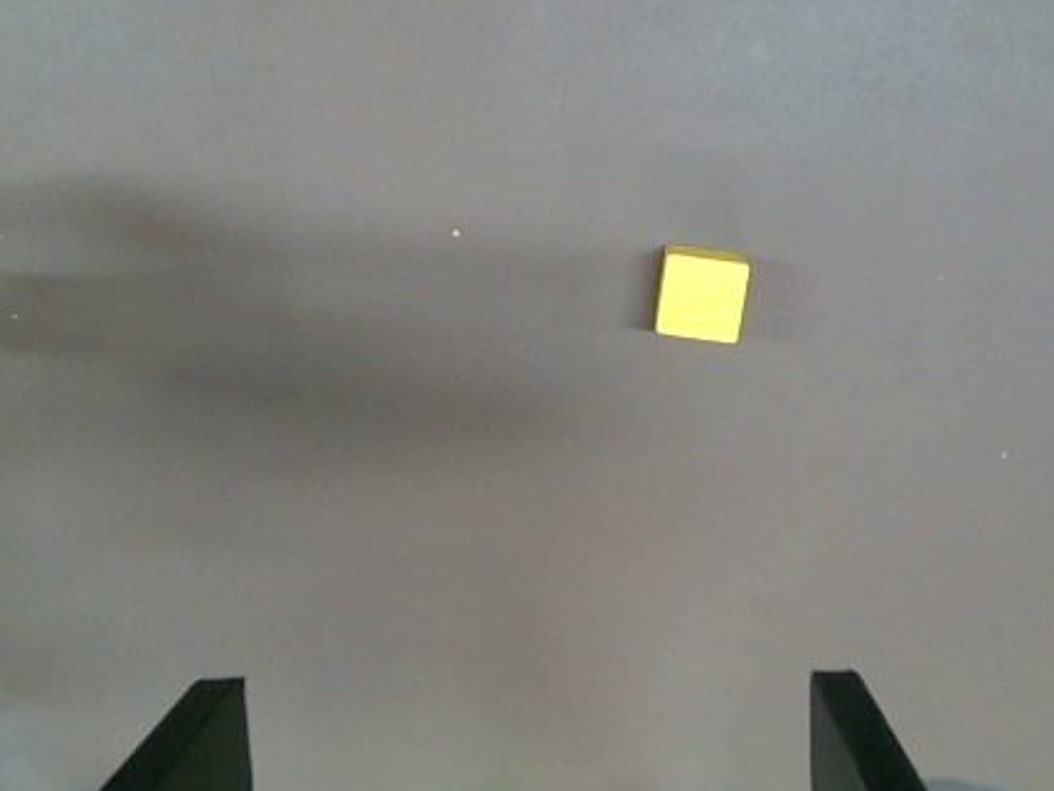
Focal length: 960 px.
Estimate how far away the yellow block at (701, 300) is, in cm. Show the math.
Real size: about 5.3 cm
Edges: (696, 339), (708, 252)
Apparent size = sqrt((708 - 696)^2 + (339 - 252)^2) = 88 px
Depth = focal length * real size / apparent size = 960 * 5.3 / 88 = 57.8 cm
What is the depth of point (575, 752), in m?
0.705
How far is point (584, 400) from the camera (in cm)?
63.9
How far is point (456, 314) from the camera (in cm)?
63.1
